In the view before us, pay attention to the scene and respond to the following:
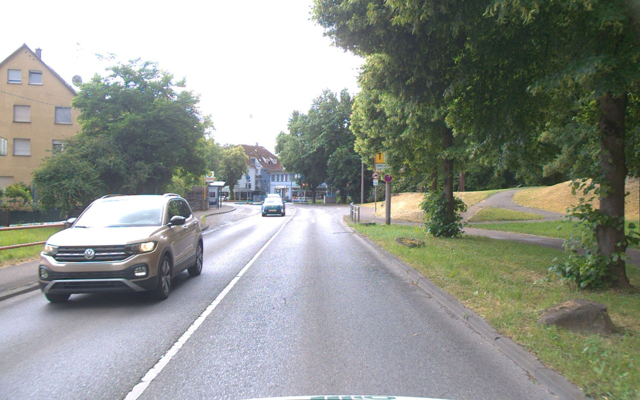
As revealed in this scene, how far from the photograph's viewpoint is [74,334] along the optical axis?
5975mm

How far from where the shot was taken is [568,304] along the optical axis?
587cm

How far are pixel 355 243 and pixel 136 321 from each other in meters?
11.8

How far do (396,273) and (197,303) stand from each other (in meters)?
4.50

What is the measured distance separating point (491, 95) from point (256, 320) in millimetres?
8276

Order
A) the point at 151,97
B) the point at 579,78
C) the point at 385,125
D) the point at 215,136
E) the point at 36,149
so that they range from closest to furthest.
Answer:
the point at 579,78, the point at 385,125, the point at 151,97, the point at 36,149, the point at 215,136

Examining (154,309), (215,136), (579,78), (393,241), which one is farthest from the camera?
(215,136)

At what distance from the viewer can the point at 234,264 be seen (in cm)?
1221

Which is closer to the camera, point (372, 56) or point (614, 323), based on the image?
point (614, 323)

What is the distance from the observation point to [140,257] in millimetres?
8027

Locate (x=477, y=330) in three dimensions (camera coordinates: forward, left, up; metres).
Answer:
(6.12, -1.73, -1.45)

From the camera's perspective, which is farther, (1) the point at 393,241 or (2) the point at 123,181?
(2) the point at 123,181

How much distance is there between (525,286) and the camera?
8808 millimetres

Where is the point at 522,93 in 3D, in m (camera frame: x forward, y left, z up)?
(10.12, -3.72, 1.85)

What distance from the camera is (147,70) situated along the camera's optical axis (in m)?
25.5

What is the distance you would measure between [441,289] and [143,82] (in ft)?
70.8

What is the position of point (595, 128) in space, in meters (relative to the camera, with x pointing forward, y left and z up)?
(8.30, -4.18, 1.01)

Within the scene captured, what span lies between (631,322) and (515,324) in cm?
138

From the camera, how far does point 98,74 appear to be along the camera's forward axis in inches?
1003

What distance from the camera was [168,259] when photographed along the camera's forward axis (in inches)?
326

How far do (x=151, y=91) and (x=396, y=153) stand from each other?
12247 mm

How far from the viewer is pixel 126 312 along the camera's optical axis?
23.6 feet

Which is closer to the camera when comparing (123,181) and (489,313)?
(489,313)
